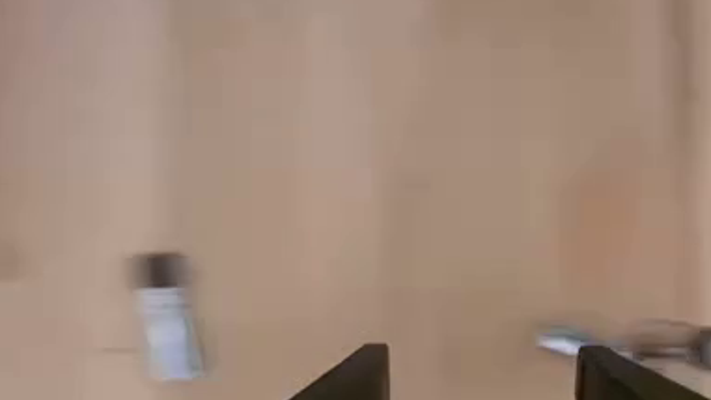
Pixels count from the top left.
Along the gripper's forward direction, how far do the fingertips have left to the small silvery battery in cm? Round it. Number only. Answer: 9
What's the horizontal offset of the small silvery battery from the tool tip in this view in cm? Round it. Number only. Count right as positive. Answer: -10
